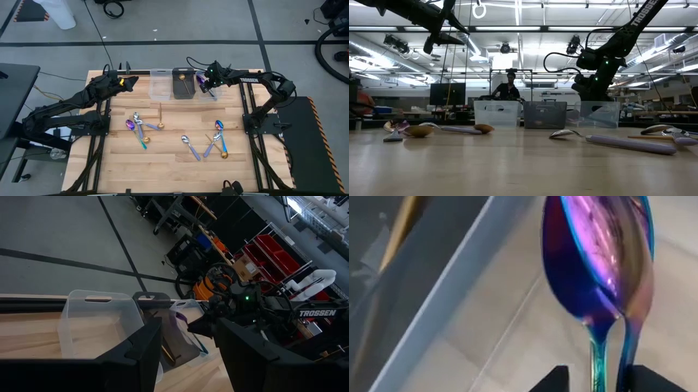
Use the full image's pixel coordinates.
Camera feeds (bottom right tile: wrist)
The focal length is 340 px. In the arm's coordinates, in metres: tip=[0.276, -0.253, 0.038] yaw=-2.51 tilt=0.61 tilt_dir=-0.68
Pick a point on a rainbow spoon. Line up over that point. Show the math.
Rainbow spoon: pixel (600, 254)
Going straight down, the gripper lands at: (608, 379)
Gap right in the picture: about 0.002 m
Gap up in the picture: about 0.035 m
Picture right, in the arm's axes = (cos(yaw), sin(yaw)) = (cos(-2.51), sin(-2.51)) = (-0.807, -0.590)
Picture up, in the arm's axes = (-sin(yaw), cos(yaw)) = (0.590, -0.807)
Move = gap right * picture right + gap up * picture up = 0.002 * (-0.807, -0.590) + 0.035 * (0.590, -0.807) = (0.019, -0.029) m
New position = tip + move = (0.276, -0.253) + (0.019, -0.029) = (0.295, -0.282) m
Length of the move = sqrt(0.019^2 + (-0.029)^2) = 0.035 m
Lined up to begin with (within 0.02 m)? 0.035 >= 0.02, so no
